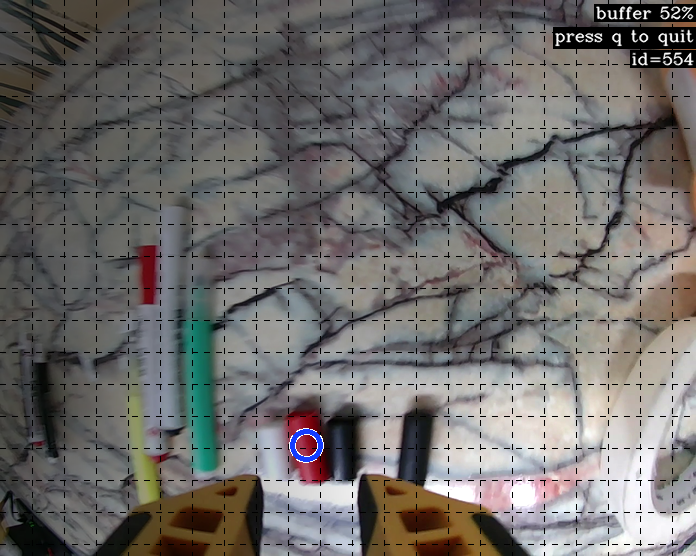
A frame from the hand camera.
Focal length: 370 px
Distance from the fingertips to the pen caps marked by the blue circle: 8 cm.
